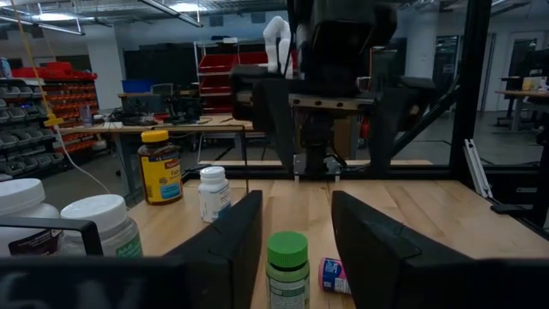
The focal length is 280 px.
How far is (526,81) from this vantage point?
402.7 cm

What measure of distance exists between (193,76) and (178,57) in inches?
16.02

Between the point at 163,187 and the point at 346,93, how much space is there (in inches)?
15.34

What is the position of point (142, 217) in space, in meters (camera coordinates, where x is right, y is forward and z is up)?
(-0.228, 0.472, -0.103)

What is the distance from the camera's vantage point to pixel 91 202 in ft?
0.809

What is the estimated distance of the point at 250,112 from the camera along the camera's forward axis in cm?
26.5

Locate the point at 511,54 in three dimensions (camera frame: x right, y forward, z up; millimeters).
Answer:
(4147, 4854, 1813)

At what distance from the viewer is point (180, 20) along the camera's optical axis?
484.8cm

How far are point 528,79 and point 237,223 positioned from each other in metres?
5.456

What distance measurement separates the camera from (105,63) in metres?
4.902

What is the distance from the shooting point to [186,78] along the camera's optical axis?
4356mm

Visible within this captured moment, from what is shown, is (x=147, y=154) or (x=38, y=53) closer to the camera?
(x=147, y=154)

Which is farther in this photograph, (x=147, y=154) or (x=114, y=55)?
(x=114, y=55)

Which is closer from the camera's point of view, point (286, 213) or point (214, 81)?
point (286, 213)

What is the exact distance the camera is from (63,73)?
3668mm

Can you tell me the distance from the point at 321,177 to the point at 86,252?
2.037 ft

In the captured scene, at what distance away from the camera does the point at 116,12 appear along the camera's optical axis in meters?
4.779
